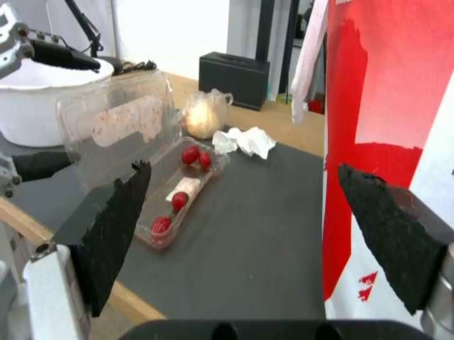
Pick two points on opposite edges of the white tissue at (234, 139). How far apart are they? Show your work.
Actual size ≈ 13.8 cm
Edges: (213, 137), (274, 144)
Size in the image = √((274 − 213)² + (144 − 137)²) = 61 px
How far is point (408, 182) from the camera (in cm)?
14.8
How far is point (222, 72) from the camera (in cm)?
69.1
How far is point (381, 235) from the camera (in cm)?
9.2
